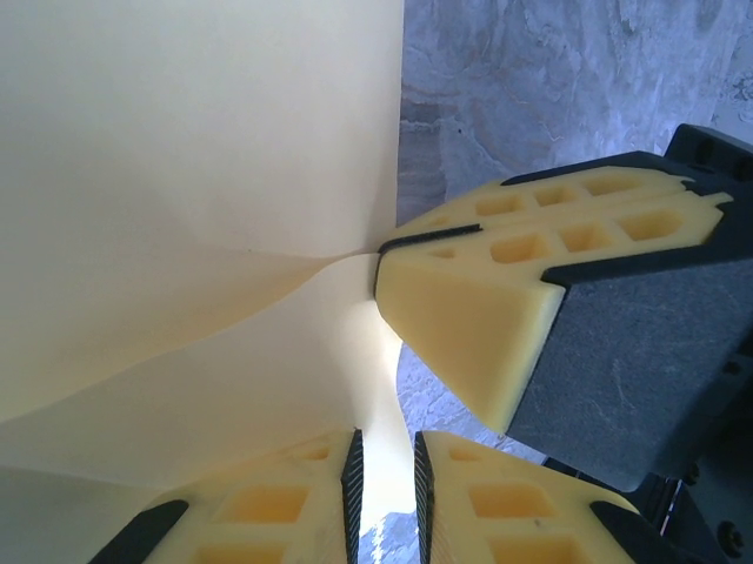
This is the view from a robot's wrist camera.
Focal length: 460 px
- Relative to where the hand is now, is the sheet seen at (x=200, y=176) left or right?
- Left.
